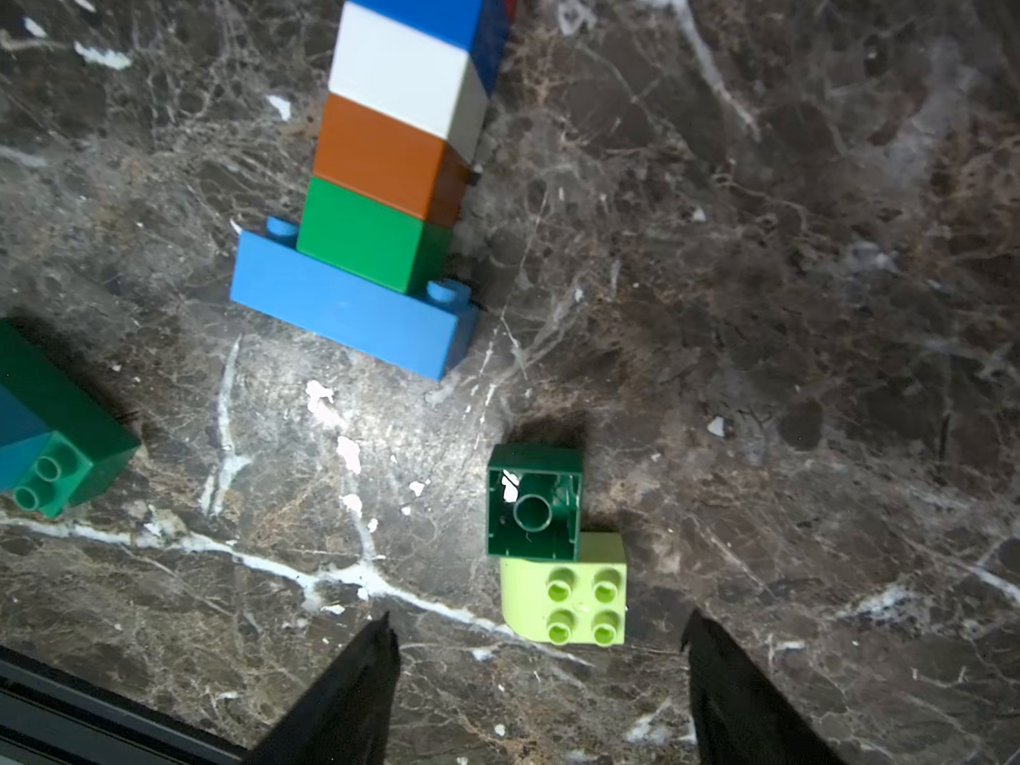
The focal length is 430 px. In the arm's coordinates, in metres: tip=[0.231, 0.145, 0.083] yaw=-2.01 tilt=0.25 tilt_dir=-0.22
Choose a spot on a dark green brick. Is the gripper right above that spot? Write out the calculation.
Dark green brick: at (533, 505)
Where the gripper would land: (547, 511)
Error right in the picture ≈ -0.004 m
Error up in the picture ≈ 0.000 m
Picture right, in the arm's axes = (cos(yaw), sin(yaw)) = (cos(-2.01), sin(-2.01)) = (-0.425, -0.905)
Picture up, in the arm's axes = (-sin(yaw), cos(yaw)) = (0.905, -0.425)
Move = error right · picture right + error up · picture up = -0.004 · (-0.425, -0.905) + 0.000 · (0.905, -0.425) = (0.002, 0.004) m
New position = tip + move = (0.231, 0.145) + (0.002, 0.004) = (0.233, 0.149) m
Distance to move = √(0.002² + 0.004²) = 0.004 m
Lined up (within 0.02 m)? 0.004 < 0.02, so yes
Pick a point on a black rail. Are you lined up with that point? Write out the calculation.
Black rail: at (24, 666)
Where the gripper would land: (547, 511)
Error right in the picture ≈ -0.247 m
Error up in the picture ≈ -0.094 m
Picture right, in the arm's axes = (cos(yaw), sin(yaw)) = (cos(-2.01), sin(-2.01)) = (-0.425, -0.905)
Picture up, in the arm's axes = (-sin(yaw), cos(yaw)) = (0.905, -0.425)
Move = error right · picture right + error up · picture up = -0.247 · (-0.425, -0.905) + (-0.094) · (0.905, -0.425) = (0.020, 0.263) m
New position = tip + move = (0.231, 0.145) + (0.020, 0.263) = (0.251, 0.408) m
Distance to move = √(0.020² + 0.263²) = 0.264 m
Lined up (within 0.02 m)? 0.264 ≥ 0.02, so no
